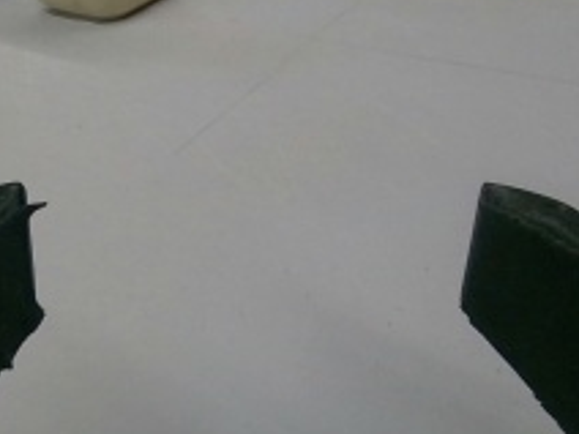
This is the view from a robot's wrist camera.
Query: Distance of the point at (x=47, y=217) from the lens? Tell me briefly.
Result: Measured from the camera, the point at (x=47, y=217) is 22.0 cm away.
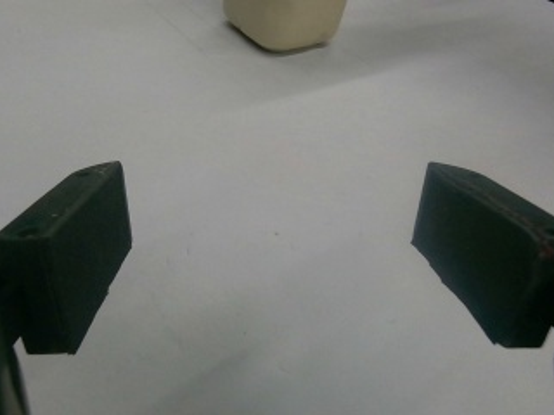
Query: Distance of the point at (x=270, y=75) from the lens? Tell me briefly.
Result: Measured from the camera, the point at (x=270, y=75) is 28.0 cm away.
